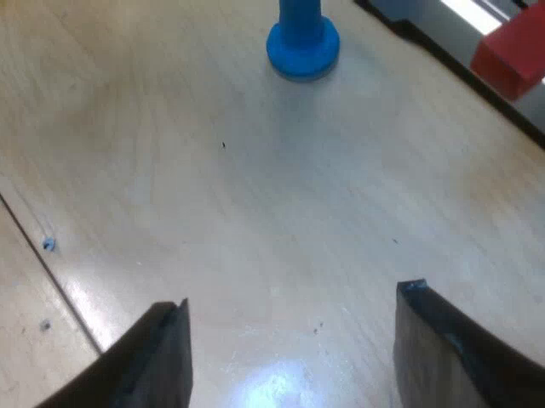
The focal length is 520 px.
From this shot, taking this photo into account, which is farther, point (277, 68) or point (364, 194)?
point (277, 68)

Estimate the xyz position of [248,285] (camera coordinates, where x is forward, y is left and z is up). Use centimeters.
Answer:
(31.6, 2.0, -4.4)

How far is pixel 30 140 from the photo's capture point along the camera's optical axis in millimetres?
366

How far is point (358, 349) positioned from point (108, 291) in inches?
6.11

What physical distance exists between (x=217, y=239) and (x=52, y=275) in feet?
0.35

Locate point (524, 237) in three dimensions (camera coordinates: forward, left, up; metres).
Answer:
(0.313, -0.145, -0.015)

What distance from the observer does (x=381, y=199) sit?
1.080 feet

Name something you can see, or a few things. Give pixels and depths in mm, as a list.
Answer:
- blue tamper (302, 39): 342 mm

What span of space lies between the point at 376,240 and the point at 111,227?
0.17 metres

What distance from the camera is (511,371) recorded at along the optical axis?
0.274 ft

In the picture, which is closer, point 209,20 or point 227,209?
point 227,209

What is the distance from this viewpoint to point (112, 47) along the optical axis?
0.39 m

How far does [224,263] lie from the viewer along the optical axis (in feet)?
1.06

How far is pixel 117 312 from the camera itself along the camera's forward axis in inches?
12.47

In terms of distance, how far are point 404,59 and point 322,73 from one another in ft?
0.19

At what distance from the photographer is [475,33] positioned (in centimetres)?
30.8

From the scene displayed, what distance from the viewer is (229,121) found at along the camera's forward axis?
35.8cm

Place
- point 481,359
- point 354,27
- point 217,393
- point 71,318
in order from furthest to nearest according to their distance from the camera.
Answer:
point 354,27 > point 71,318 > point 217,393 > point 481,359
